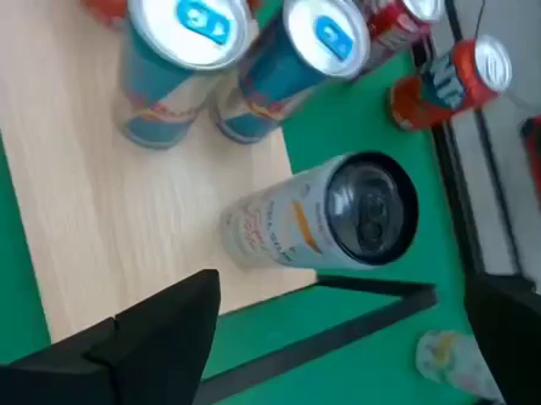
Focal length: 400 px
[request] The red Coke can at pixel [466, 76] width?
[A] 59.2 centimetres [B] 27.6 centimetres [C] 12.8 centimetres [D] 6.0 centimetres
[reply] [D]
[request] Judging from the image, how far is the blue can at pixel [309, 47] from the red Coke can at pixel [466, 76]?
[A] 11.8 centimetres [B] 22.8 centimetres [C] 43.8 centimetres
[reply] [B]
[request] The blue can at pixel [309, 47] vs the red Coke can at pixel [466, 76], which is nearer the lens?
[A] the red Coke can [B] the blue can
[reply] [B]
